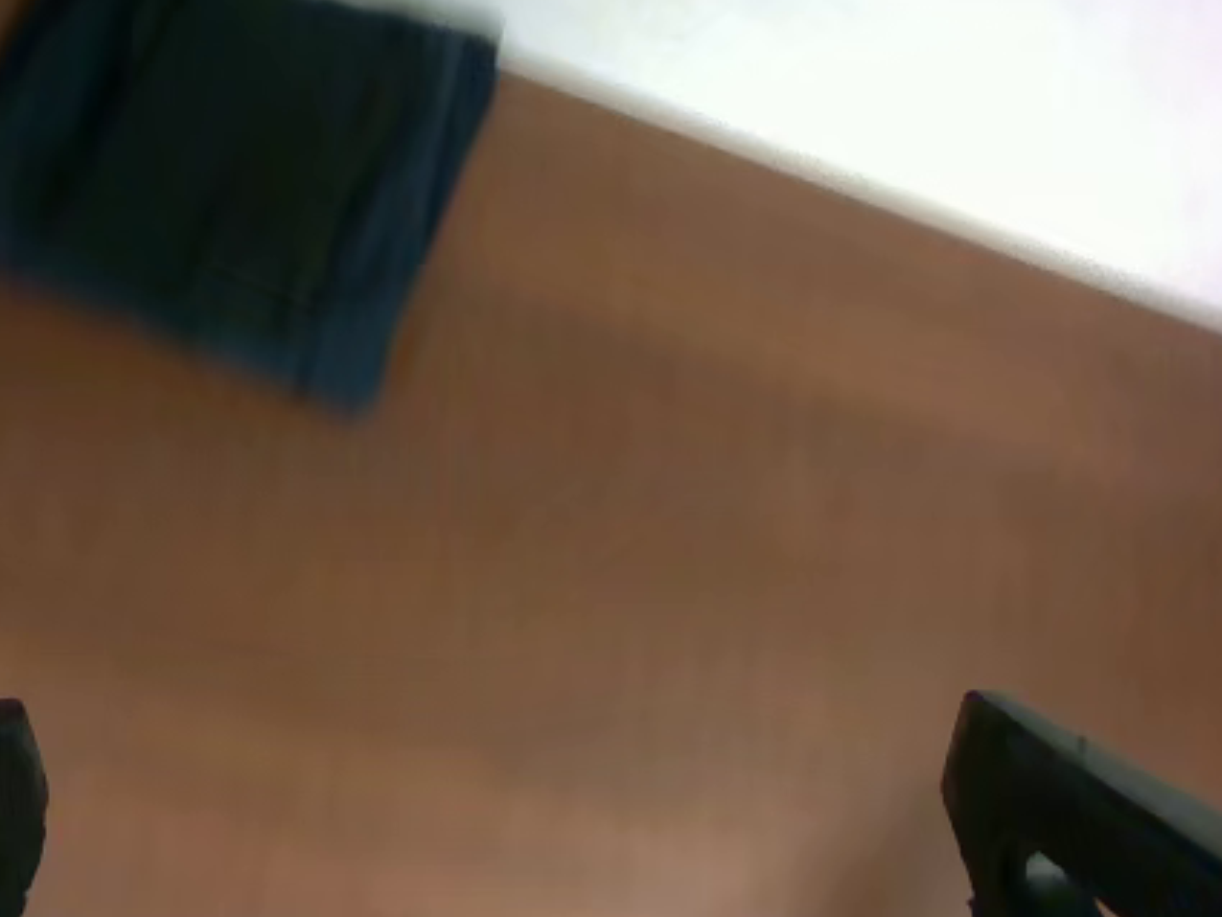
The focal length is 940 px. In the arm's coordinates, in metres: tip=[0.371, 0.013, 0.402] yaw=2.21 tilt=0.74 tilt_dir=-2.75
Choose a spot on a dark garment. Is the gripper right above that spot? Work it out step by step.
Dark garment: pixel (196, 168)
Spot straight below the gripper: (326, 677)
Error right in the picture ≈ -0.082 m
Error up in the picture ≈ 0.254 m
Picture right, in the arm's axes = (cos(yaw), sin(yaw)) = (cos(2.21), sin(2.21)) = (-0.597, 0.803)
Picture up, in the arm's axes = (-sin(yaw), cos(yaw)) = (-0.803, -0.597)
Move = error right × picture right + error up × picture up = -0.082 × (-0.597, 0.803) + 0.254 × (-0.803, -0.597) = (-0.155, -0.217) m
Goal = tip + move = (0.371, 0.013) + (-0.155, -0.217) = (0.216, -0.204) m
Length of the move = √((-0.155)² + (-0.217)²) = 0.267 m
Lined up (within 0.02 m)? 0.267 ≥ 0.02, so no
